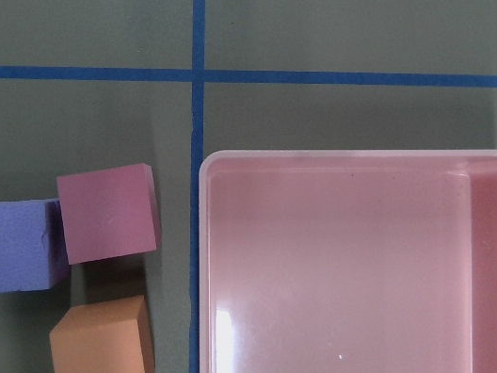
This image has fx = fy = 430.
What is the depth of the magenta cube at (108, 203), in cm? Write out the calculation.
Physical span: about 5.8 cm
Endpoints: (103, 170), (116, 256)
Apparent span = sqrt((116 - 103)^2 + (256 - 170)^2) = 87 px
Depth = focal length * physical span / apparent span = 430 * 5.8 / 87 = 28.7 cm
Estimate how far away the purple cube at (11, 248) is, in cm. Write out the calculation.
Physical span: about 5.9 cm
Endpoints: (8, 201), (15, 290)
Apparent span = sqrt((15 - 8)^2 + (290 - 201)^2) = 89 px
Depth = focal length * physical span / apparent span = 430 * 5.9 / 89 = 28.5 cm
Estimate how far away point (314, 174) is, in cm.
35.5
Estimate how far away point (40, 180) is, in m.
0.347
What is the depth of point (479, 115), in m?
0.367
